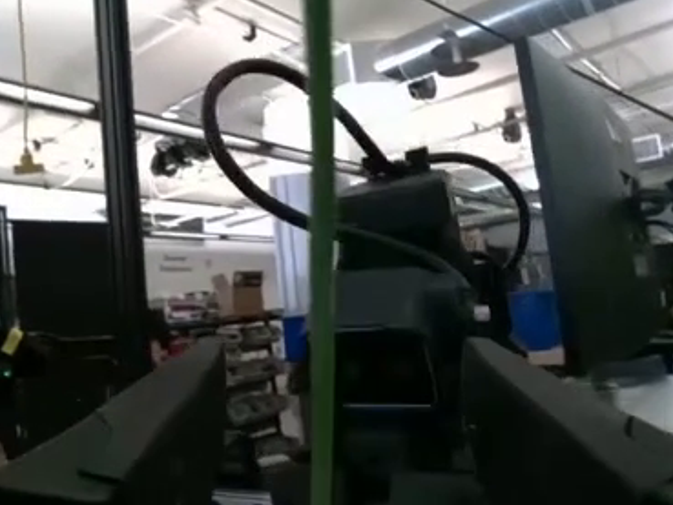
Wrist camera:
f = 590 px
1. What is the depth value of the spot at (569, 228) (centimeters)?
73.4
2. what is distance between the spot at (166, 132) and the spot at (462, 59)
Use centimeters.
205.5
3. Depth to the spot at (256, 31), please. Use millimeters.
3715
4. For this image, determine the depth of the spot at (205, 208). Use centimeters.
465.1
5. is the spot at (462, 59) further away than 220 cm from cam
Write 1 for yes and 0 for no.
1
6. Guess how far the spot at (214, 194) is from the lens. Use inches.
185.0
